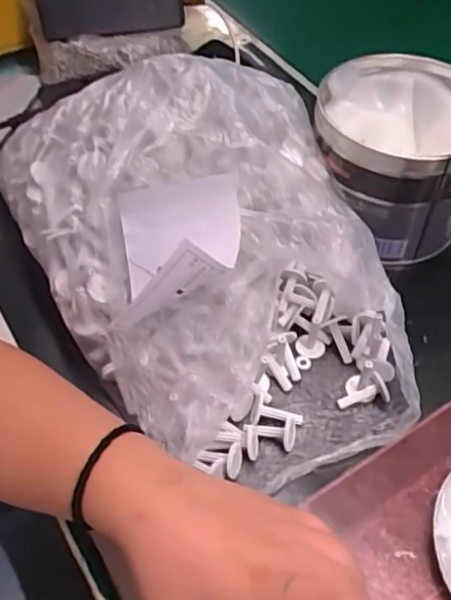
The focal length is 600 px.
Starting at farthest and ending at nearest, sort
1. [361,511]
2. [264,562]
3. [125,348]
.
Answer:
1. [125,348]
2. [361,511]
3. [264,562]

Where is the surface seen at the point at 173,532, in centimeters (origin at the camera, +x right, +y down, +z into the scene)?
(-2.4, 10.7, 27.2)

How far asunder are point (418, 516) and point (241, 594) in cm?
13.4

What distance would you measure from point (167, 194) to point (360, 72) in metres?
0.204

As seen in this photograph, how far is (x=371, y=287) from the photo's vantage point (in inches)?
14.51

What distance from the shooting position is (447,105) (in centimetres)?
46.6

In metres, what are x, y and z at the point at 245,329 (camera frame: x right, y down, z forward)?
(0.013, 0.019, 0.382)

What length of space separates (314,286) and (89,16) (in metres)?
0.347

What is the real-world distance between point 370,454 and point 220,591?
0.140 m

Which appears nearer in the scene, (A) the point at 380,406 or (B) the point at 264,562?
(B) the point at 264,562

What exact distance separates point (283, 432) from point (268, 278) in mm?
103

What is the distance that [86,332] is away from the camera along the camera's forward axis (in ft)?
1.293

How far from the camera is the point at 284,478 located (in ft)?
1.155

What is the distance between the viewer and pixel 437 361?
40.8 cm

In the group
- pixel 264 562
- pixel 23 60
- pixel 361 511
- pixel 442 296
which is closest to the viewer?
pixel 264 562

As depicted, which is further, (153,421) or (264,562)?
(153,421)

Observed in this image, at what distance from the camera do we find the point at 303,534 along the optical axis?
0.943 feet

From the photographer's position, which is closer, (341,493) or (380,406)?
(341,493)

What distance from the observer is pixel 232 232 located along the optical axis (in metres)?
0.371

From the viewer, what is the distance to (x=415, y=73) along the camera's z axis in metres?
0.470

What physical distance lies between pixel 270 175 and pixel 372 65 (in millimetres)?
163

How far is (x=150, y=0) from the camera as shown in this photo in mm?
572

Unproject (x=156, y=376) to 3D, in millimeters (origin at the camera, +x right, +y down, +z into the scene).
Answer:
(-42, 47, 367)
